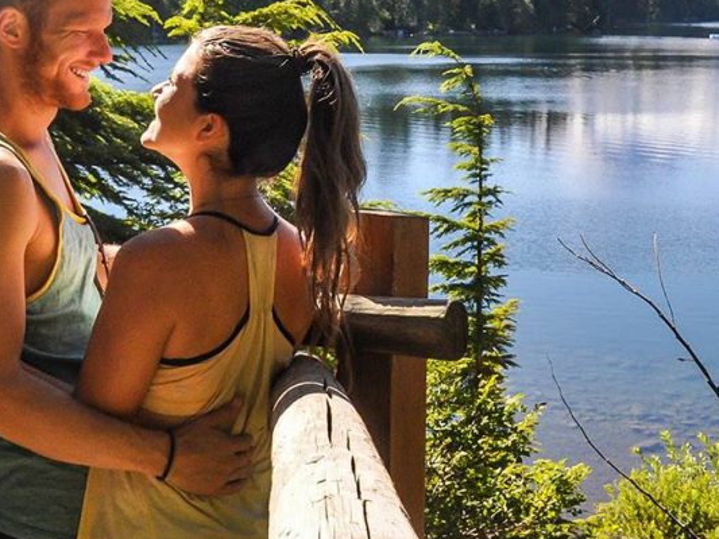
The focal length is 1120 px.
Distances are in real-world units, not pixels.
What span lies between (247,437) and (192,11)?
22.8ft

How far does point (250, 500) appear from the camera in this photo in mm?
2093

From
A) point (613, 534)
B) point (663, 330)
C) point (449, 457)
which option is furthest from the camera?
point (663, 330)

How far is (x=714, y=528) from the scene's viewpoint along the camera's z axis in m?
7.82

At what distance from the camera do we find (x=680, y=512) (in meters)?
7.87

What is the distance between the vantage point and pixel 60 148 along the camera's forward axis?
22.6 ft

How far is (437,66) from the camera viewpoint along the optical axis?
62.5 metres

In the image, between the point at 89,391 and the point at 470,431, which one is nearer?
the point at 89,391

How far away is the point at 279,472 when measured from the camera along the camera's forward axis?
1.71 meters

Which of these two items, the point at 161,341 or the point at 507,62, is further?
the point at 507,62

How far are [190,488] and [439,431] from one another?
13.7 feet

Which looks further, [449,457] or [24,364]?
[449,457]

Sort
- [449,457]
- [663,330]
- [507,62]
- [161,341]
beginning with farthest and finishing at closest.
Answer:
1. [507,62]
2. [663,330]
3. [449,457]
4. [161,341]

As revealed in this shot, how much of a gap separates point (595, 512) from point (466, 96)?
4.04 m

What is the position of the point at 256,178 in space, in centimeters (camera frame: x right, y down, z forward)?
(-18, -17, 207)

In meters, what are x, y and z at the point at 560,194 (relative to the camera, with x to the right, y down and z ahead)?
(5.03, -1.86, 27.55)

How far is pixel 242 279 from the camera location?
6.58 ft

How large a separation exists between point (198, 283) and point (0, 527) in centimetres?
61

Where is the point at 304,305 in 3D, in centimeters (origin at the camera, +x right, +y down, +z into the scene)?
(-10, 7, 217)

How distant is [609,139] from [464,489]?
33169 mm

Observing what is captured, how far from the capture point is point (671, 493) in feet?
28.0

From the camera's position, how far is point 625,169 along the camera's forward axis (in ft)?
104

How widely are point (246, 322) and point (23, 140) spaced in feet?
1.80
